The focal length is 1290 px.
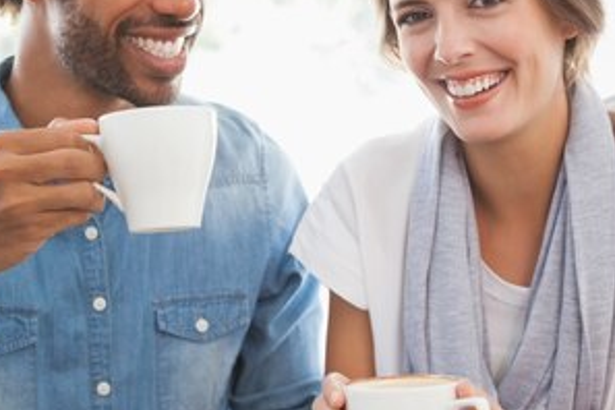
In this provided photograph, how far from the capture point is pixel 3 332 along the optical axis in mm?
1806

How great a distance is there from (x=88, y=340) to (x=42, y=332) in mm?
64

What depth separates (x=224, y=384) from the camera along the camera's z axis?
1896 millimetres

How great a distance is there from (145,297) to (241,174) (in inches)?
9.4

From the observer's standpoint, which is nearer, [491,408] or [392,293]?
[491,408]

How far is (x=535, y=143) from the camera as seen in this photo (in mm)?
1823

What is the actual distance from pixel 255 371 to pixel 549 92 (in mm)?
595

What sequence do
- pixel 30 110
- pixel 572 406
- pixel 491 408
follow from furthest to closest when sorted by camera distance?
1. pixel 30 110
2. pixel 572 406
3. pixel 491 408

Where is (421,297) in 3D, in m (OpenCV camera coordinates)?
(0.15, 0.12, 1.74)

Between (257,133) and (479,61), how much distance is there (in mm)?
434

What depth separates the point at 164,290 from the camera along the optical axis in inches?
73.3

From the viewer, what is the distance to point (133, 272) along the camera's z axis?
186 centimetres

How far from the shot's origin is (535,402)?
66.6 inches

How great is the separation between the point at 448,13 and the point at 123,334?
0.64 m

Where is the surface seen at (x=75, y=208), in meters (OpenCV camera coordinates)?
(-0.22, 0.00, 1.25)

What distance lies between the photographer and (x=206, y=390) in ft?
6.15

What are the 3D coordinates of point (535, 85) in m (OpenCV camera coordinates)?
(0.31, -0.16, 1.75)

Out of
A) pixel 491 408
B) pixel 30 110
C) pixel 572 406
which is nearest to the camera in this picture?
pixel 491 408

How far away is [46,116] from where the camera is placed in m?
1.97

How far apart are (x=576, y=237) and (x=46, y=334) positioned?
2.44 ft

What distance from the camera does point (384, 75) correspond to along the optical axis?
11.9ft

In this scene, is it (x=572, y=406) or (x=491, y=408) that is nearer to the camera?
(x=491, y=408)
